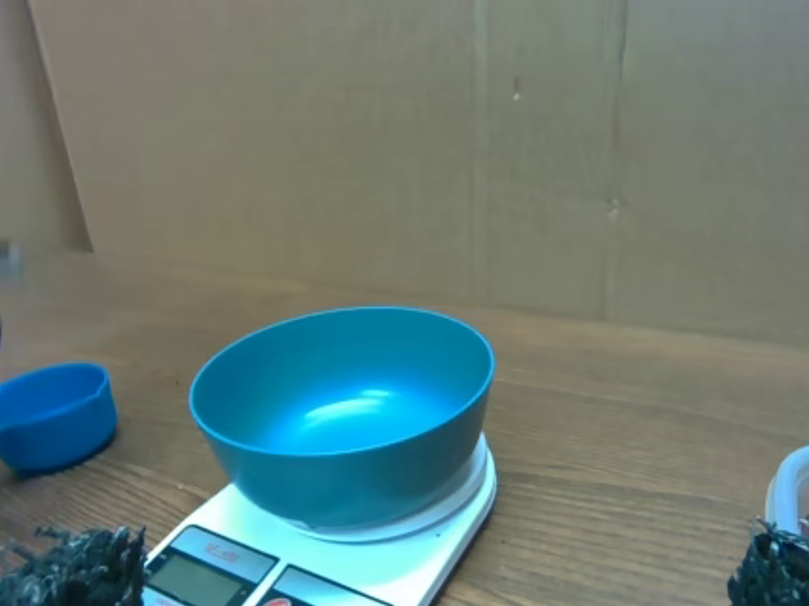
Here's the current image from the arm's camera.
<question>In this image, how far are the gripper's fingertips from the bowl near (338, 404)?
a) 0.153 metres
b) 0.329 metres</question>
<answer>b) 0.329 metres</answer>
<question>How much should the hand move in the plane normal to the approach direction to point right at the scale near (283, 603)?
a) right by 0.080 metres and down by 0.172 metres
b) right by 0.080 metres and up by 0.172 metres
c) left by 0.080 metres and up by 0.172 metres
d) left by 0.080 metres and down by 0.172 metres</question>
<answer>d) left by 0.080 metres and down by 0.172 metres</answer>
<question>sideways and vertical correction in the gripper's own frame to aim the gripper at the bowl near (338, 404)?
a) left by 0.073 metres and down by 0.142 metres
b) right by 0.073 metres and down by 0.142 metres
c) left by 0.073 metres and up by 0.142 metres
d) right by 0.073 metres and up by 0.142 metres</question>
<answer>a) left by 0.073 metres and down by 0.142 metres</answer>
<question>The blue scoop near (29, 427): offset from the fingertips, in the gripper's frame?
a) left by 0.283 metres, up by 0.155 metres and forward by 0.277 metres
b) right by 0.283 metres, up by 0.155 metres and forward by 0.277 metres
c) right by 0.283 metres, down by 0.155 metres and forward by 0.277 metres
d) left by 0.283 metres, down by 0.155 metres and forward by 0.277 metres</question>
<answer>d) left by 0.283 metres, down by 0.155 metres and forward by 0.277 metres</answer>
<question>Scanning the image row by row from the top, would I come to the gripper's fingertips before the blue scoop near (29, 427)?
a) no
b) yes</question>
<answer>a) no</answer>
